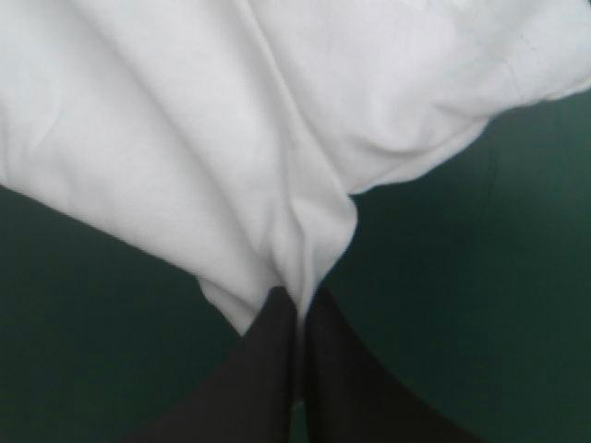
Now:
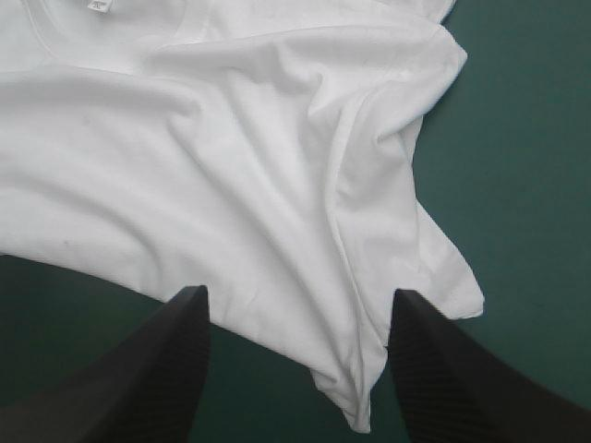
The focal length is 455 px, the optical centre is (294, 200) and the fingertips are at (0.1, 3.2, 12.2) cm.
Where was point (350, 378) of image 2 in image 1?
[274, 278]
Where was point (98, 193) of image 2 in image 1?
out of view
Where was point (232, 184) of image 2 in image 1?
out of view
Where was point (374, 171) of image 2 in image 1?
out of view
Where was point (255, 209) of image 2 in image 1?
out of view
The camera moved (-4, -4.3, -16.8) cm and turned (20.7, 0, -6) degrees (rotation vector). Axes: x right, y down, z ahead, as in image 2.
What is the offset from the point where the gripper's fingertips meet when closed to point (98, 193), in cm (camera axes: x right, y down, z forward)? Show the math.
Same point in image 1: out of view, so can't triangulate
Estimated depth ≈ 34.4 cm
Right of the camera = (x - centre x) × depth / focal length = (98 - 294) × 34.4 / 455 = -14.8 cm
Down from the camera = (y - centre y) × depth / focal length = (193 - 200) × 34.4 / 455 = -0.5 cm
From the fingertips = (right, down, depth) - fingertips = (-14.8, -0.5, 34.4) - (0.1, 3.2, 12.2) = (-14.9, -3.7, 22.2) cm
Between the fingers? no
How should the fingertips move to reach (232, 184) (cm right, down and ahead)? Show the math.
Same point in image 1: out of view, so can't triangulate
Estimated depth ≈ 32.6 cm
Right of the camera = (x - centre x) × depth / focal length = (232 - 294) × 32.6 / 455 = -4.4 cm
Down from the camera = (y - centre y) × depth / focal length = (184 - 200) × 32.6 / 455 = -1.1 cm
From the fingertips = (right, down, depth) - fingertips = (-4.4, -1.1, 32.6) - (0.1, 3.2, 12.2) = (-4.5, -4.3, 20.4) cm
Between the fingers? no
